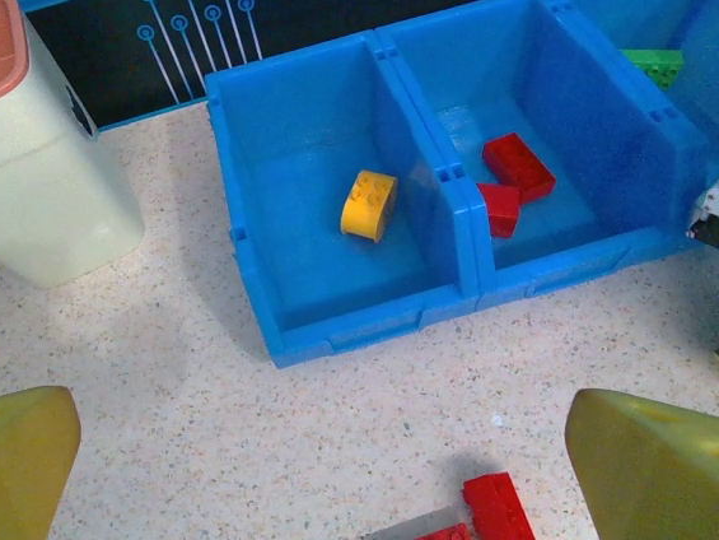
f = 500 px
- What distance is the yellow brick near (x=372, y=196) from the robot's fingertips (centimetres)?
- 33.6 centimeters
- Estimate how much forward motion is left before the fingertips draw level with the red lego near (x=508, y=157). Use centimetres.
- 36.8 centimeters
- how much to nudge the hand left or right for the red lego near (x=508, y=157)
Use centimetres.
- right: 17.1 centimeters
